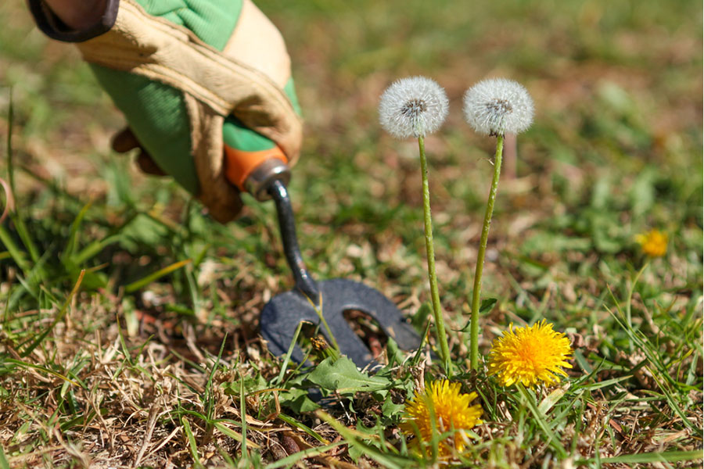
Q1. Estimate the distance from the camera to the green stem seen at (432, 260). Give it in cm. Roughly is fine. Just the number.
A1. 41

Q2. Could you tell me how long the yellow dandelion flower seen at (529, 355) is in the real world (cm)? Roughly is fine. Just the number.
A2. 4

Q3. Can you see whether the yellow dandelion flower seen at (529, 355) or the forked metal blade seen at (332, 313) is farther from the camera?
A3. forked metal blade

